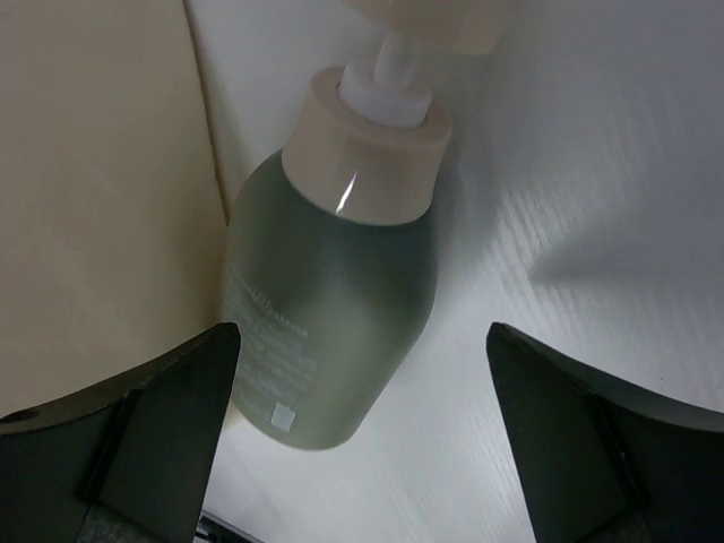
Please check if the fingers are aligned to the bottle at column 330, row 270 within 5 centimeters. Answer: Yes
